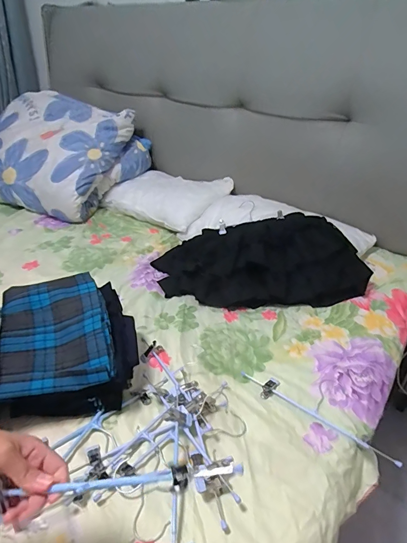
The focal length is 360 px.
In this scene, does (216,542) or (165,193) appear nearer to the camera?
(216,542)

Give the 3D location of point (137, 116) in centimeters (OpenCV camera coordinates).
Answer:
(-24.0, -56.4, 131.3)

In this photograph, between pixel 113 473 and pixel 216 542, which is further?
pixel 113 473

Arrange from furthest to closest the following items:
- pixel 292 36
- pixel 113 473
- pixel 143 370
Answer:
1. pixel 292 36
2. pixel 143 370
3. pixel 113 473

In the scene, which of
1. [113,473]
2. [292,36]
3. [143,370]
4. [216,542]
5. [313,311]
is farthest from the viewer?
[292,36]

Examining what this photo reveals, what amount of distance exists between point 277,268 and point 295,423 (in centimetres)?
40.1

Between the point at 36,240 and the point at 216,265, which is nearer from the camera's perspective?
the point at 216,265

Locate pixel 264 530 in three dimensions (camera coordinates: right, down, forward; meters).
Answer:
(0.084, 0.360, 0.499)

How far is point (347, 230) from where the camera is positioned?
41.17 inches

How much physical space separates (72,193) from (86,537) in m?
0.991

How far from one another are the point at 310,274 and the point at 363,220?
0.326 metres

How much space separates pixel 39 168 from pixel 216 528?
49.08 inches

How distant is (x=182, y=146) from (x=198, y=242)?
485 mm

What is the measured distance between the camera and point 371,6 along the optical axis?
3.188 ft

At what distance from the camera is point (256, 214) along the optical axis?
3.614 ft

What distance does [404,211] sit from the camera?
1028 millimetres

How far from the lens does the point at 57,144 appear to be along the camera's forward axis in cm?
127.6

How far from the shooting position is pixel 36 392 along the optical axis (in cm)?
58.4

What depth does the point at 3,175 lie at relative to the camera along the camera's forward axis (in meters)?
1.294

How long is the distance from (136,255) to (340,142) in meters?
0.702

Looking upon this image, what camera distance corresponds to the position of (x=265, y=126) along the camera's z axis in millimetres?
1213

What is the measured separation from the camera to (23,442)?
370mm

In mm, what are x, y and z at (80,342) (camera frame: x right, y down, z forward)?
(-225, 129, 656)
